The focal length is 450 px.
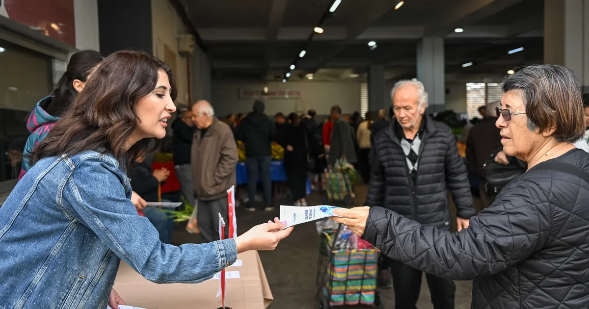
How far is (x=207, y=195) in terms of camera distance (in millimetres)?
4191

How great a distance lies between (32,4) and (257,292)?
304 cm

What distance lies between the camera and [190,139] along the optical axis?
642cm

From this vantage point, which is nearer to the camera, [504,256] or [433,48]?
[504,256]

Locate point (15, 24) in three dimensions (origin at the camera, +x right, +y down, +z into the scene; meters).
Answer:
(-2.04, -0.95, 3.27)

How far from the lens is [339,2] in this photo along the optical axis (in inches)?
350

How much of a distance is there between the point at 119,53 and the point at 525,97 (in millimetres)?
1213

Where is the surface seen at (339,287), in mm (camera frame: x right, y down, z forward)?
(348, 1034, 3473)

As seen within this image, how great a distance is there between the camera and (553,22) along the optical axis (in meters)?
7.18

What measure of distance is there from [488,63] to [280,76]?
1028cm

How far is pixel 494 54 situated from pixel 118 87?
2002 cm

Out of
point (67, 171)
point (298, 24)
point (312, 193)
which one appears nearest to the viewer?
point (67, 171)

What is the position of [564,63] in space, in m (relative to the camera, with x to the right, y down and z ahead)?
(4.13, -1.40, 6.86)

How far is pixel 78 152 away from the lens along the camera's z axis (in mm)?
1096

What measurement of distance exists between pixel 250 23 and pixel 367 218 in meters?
12.0

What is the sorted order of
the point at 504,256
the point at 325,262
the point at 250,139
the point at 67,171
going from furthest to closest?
the point at 250,139 > the point at 325,262 > the point at 504,256 > the point at 67,171

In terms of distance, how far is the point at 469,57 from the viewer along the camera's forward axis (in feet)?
65.3

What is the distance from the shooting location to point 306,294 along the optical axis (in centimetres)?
393

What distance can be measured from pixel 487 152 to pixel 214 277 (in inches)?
193

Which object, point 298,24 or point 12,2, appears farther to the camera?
point 298,24

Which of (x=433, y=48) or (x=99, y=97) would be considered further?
(x=433, y=48)

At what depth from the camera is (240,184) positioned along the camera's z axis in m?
8.19

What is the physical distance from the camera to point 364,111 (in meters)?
25.5
